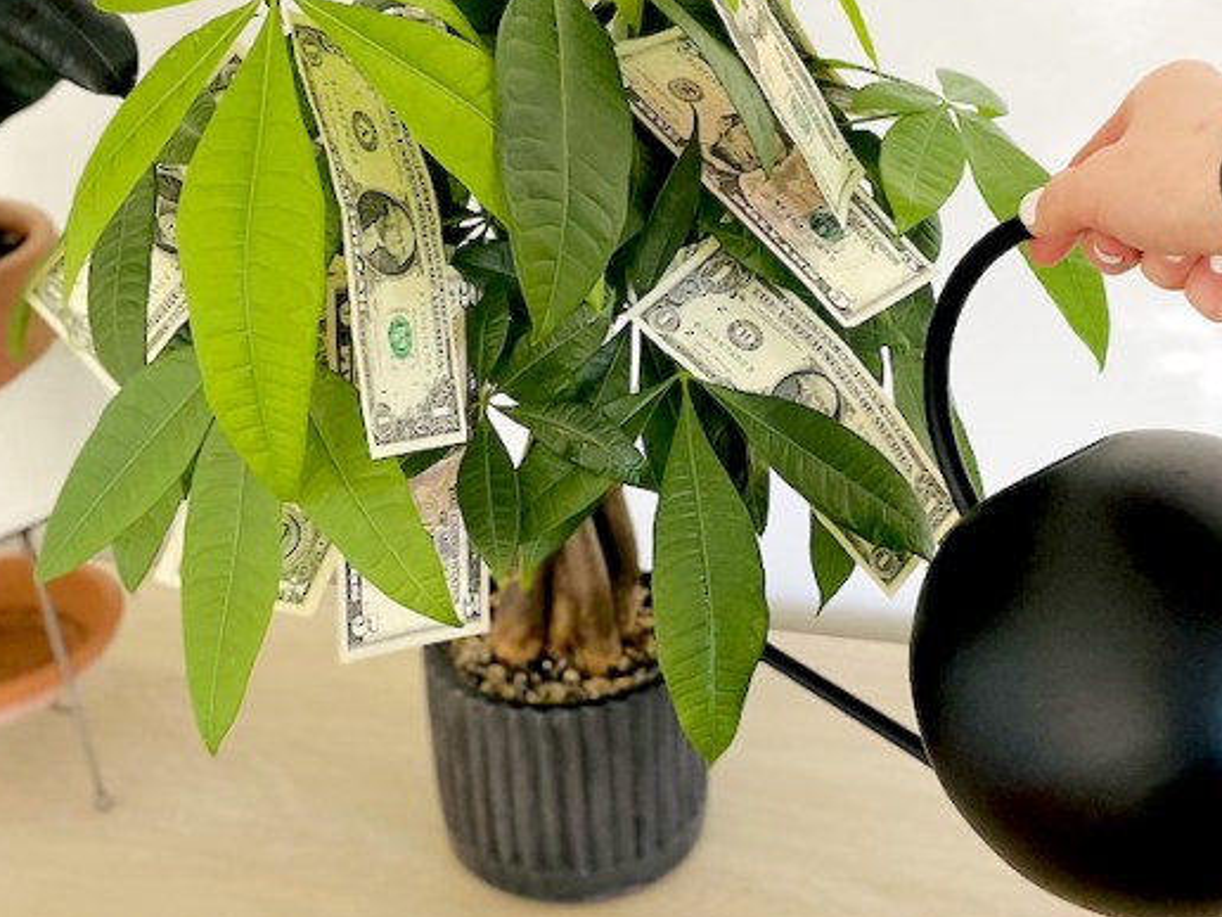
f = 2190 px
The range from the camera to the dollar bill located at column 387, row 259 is 723 mm.
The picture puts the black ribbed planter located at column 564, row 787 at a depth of 880 mm.
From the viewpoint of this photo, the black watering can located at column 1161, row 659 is 652 mm away.
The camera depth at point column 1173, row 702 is 649 mm.
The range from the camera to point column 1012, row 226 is 707 mm.
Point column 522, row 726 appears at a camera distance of 868 mm.
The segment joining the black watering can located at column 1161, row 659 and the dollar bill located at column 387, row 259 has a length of 276 mm.
